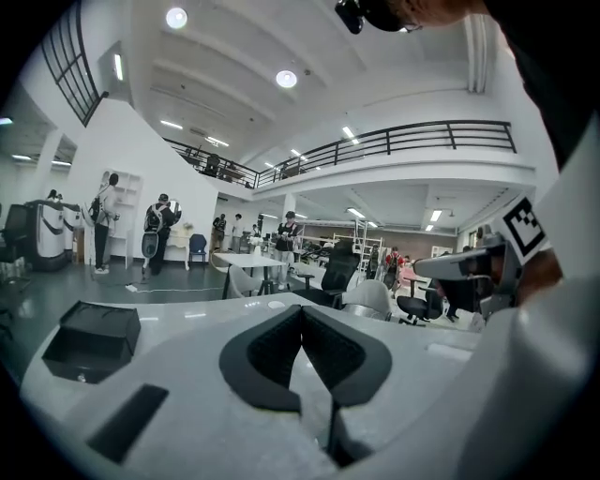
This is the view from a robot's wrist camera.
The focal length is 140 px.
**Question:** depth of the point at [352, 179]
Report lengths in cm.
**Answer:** 277

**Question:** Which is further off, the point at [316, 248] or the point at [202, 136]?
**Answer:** point at [202, 136]

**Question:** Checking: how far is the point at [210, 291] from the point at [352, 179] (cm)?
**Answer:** 351

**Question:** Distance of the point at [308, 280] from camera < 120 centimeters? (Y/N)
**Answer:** N

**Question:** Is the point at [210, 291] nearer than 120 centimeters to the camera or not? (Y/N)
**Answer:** N

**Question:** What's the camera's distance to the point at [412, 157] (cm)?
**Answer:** 191

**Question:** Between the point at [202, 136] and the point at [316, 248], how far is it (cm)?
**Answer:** 788

